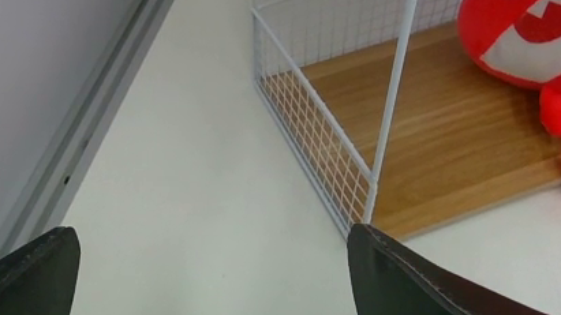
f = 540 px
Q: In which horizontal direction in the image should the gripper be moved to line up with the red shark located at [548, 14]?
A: right
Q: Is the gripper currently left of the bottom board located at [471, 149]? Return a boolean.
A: true
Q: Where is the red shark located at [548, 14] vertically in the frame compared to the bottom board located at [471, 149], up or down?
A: up
